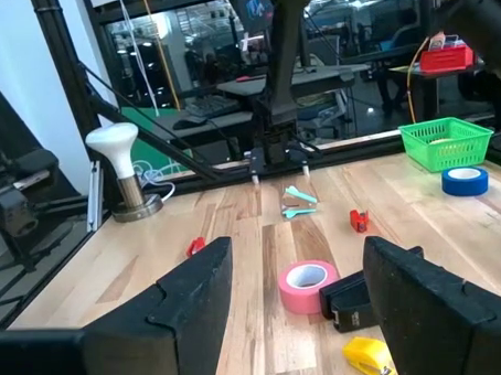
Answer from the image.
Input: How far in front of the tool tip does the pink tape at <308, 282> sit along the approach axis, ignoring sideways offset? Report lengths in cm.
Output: About 21.3 cm.
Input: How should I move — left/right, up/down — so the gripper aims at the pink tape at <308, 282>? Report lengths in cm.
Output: 2.7 cm to the right / 15.9 cm down.
